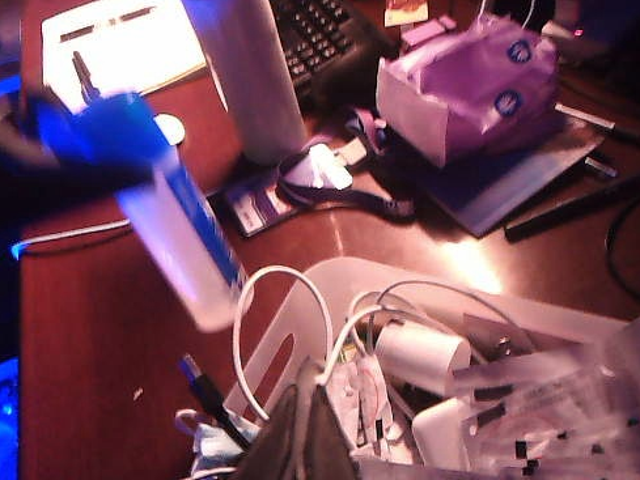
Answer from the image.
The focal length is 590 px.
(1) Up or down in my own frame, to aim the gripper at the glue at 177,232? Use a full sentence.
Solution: In gripper coordinates, the vertical direction toward the glue at 177,232 is down.
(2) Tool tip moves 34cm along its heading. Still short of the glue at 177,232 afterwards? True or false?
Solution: False
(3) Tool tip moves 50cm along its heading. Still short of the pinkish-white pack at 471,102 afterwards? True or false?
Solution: False
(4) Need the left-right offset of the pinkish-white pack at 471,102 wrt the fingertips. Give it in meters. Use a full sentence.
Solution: With respect to the gripper tips, the lateral displacement of the pinkish-white pack at 471,102 is 0.091m to the right.
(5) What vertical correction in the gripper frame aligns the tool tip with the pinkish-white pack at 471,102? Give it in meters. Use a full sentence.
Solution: For the arm to point straight at the pinkish-white pack at 471,102, its up/down shift in the gripper frame is 0.129m down.
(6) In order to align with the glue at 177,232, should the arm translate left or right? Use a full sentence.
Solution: Measured against the claw, the glue at 177,232 lies left.
